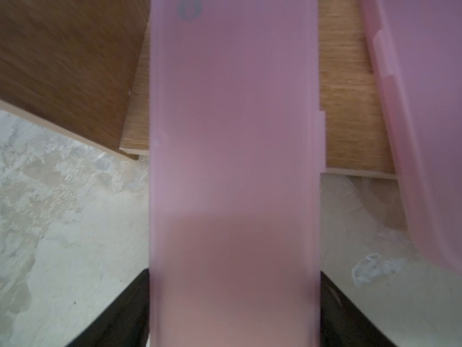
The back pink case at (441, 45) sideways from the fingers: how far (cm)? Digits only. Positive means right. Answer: +11.0
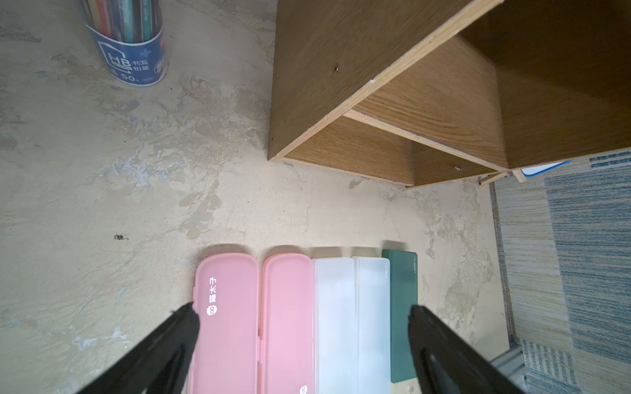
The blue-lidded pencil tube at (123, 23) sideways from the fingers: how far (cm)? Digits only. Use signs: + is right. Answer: -15.7
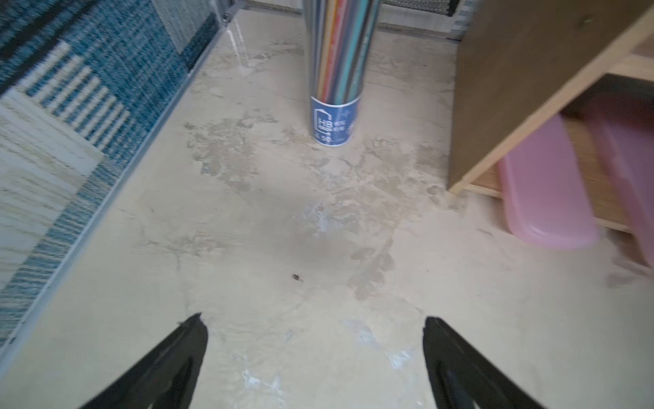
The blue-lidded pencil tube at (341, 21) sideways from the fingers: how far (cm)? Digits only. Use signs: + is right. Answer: +1.8
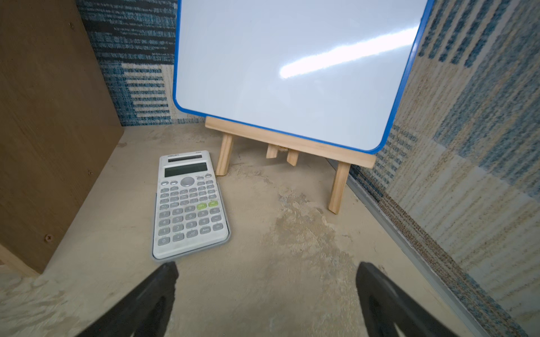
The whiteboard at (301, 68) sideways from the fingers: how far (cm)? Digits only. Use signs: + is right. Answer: +4.0
